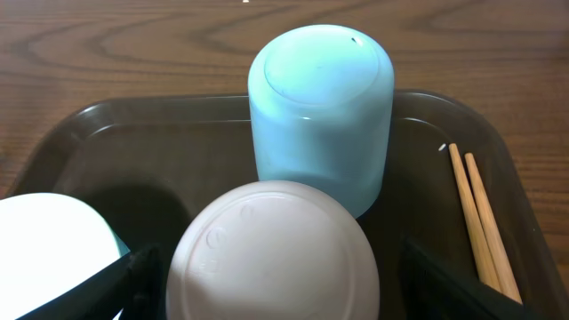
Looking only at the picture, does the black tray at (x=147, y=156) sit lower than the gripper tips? No.
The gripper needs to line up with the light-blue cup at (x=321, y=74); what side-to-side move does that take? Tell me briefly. Approximately 15 mm to the right.
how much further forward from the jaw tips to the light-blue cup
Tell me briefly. Roughly 39 mm ahead of the tips.
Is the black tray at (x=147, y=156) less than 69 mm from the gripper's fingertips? No.
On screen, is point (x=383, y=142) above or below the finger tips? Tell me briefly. In the image, point (x=383, y=142) is above the finger tips.
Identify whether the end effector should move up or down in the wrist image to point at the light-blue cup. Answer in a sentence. Shift up.
